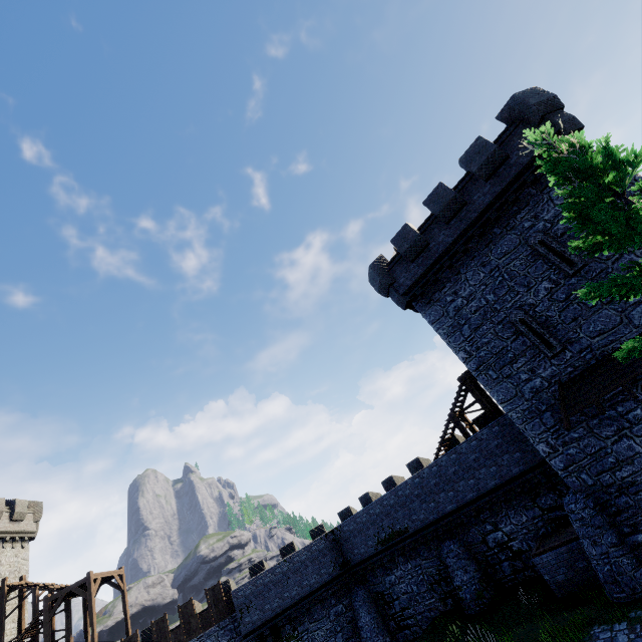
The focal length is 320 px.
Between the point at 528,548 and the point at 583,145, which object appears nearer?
the point at 583,145

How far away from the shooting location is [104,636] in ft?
252

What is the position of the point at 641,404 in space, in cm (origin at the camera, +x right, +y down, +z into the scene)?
(1148, 300, 1150)

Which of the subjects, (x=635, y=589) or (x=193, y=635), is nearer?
(x=635, y=589)

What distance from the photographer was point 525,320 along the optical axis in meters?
14.1

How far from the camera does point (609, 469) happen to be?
11906mm

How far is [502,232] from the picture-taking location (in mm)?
15211

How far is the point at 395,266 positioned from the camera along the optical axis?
727 inches

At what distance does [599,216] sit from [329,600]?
2741 centimetres

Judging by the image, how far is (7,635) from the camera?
26031 mm

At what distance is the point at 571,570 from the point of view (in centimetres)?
1327

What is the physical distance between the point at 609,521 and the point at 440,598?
1214 centimetres

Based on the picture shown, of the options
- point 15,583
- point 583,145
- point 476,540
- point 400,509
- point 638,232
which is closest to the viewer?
point 638,232

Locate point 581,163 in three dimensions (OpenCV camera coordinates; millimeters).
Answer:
(5357, -3251, 6605)

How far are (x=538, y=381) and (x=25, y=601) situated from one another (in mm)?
44479

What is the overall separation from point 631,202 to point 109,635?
121m

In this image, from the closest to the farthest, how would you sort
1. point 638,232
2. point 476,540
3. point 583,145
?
point 638,232 < point 583,145 < point 476,540

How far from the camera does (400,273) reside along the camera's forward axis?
59.6ft

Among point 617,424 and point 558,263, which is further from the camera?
point 558,263

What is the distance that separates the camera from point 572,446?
1270cm

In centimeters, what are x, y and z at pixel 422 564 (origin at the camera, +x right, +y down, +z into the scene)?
(627, 1499, 1978)

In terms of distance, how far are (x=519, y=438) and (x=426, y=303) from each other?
27.5 feet

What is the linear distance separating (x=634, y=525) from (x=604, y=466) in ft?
6.14
